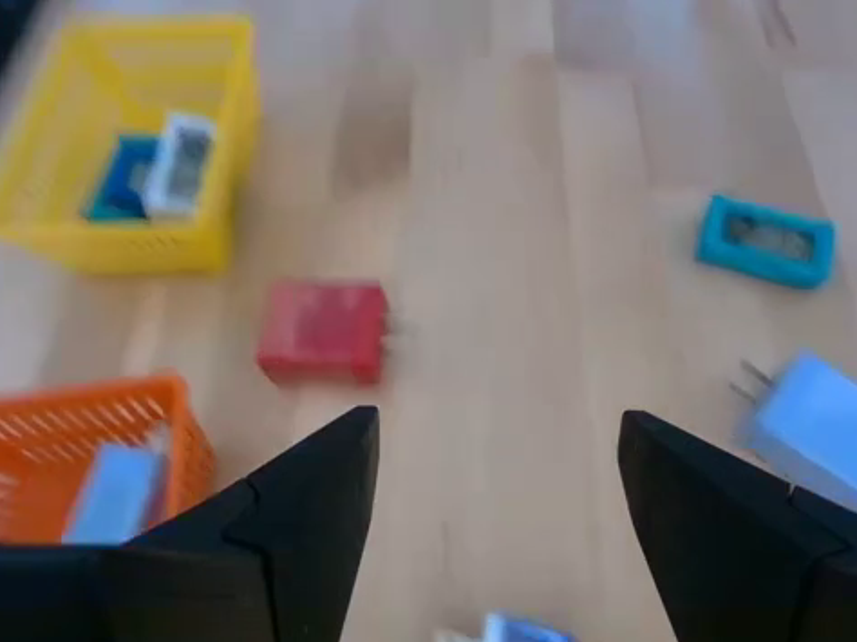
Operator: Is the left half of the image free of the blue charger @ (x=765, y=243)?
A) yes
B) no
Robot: A) yes
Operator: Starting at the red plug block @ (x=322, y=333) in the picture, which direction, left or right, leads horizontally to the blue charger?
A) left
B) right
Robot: B) right
